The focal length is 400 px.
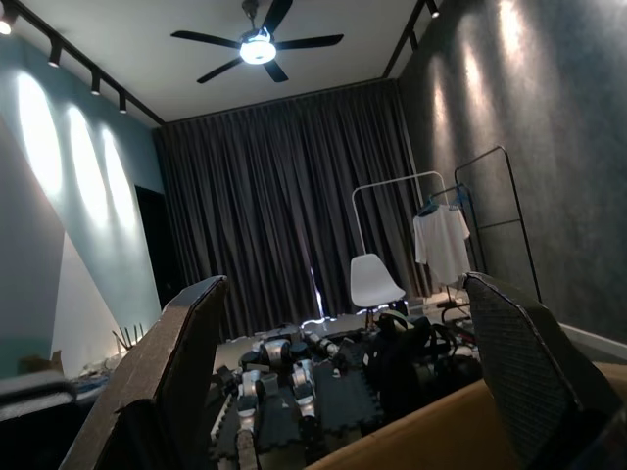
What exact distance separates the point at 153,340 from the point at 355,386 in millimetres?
1279

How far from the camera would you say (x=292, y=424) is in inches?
41.47

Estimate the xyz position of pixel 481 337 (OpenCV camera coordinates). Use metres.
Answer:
(0.042, 0.028, 0.100)

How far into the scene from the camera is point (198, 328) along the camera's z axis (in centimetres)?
8.4

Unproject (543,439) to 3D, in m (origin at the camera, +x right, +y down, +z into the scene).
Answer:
(0.044, 0.041, 0.076)

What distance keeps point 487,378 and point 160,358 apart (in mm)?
78

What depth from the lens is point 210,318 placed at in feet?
0.284

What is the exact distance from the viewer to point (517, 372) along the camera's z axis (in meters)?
0.084

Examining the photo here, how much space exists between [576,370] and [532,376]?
0.037 feet

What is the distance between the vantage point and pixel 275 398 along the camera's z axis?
1.228m

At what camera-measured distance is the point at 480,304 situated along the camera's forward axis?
101 millimetres

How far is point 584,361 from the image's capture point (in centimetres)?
7.1

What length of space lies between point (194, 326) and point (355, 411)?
3.684ft

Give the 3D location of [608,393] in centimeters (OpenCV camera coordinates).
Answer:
(5.1, 2.9, 6.9)

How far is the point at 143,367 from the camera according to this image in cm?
7.5

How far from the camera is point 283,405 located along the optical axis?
1.160m

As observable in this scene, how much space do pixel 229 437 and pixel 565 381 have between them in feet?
3.707
